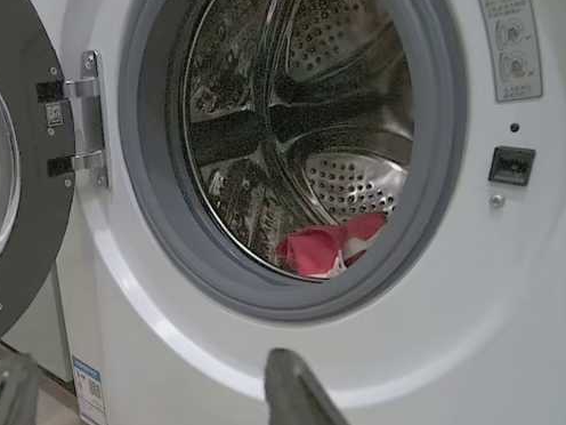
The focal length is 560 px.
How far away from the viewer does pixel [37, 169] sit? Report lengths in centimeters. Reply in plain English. From where the picture was taken, pixel [37, 169] is about 54.2 cm away.
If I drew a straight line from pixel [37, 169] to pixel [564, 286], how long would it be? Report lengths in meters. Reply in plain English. Taking depth into account, pixel [37, 169] and pixel [564, 286] are 0.457 m apart.
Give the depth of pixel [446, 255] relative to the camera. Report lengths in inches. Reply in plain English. Pixel [446, 255] lies at roughly 16.9 in from the camera.
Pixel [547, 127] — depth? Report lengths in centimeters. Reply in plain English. Pixel [547, 127] has a depth from the camera of 37.4 cm.
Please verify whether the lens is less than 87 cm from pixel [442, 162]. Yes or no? Yes
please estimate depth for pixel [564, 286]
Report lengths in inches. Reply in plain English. The distance between the lens and pixel [564, 286] is 14.7 in.
